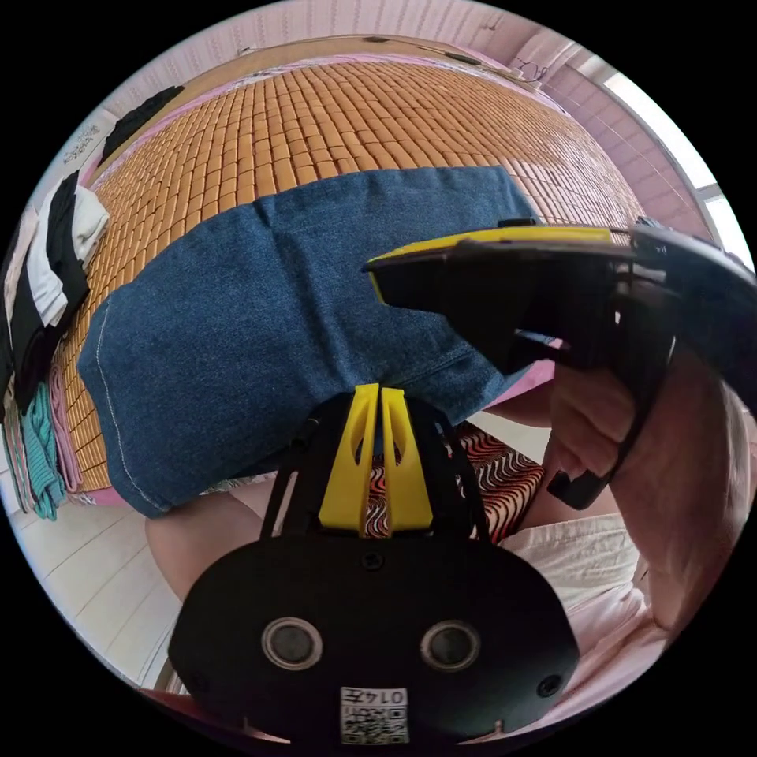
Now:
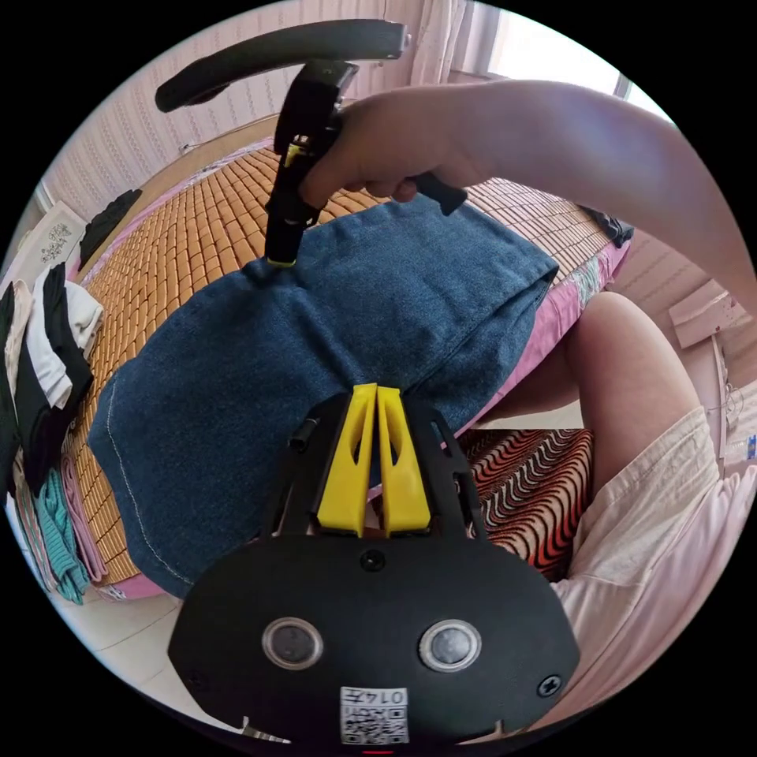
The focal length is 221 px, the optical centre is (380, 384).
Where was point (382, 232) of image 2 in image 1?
[422, 198]
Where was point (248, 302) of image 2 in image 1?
[249, 244]
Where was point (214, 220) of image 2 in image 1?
[244, 134]
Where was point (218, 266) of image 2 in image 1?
[234, 191]
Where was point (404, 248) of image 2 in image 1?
[439, 227]
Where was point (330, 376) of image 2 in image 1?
[315, 350]
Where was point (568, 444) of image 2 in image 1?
[521, 473]
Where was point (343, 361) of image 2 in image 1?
[332, 338]
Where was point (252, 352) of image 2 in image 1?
[242, 307]
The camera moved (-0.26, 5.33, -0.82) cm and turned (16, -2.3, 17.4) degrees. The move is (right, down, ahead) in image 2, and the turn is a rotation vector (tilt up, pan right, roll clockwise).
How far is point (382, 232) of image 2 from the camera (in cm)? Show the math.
Match in image 1: (422, 198)
Lens distortion: too large to triangulate
Depth: about 27.6 cm
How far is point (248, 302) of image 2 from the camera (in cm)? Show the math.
Match in image 1: (249, 244)
Lens distortion: too large to triangulate
Depth: about 22.3 cm
